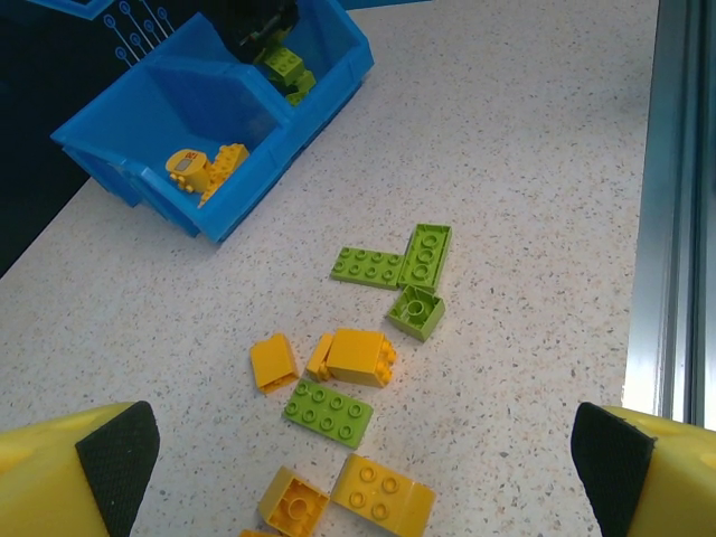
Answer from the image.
| width (the small green cube at pixel (414, 311)) | 4 centimetres |
| spatial distance the long green plate at pixel (328, 412) to the tray at pixel (290, 139) | 30 centimetres |
| the long green plate at pixel (328, 412) width (real) | 3 centimetres |
| depth to the small green cube at pixel (414, 311) | 35 centimetres |
| nearer to lens (the long green plate at pixel (328, 412) / the tray at pixel (290, 139)) | the long green plate |
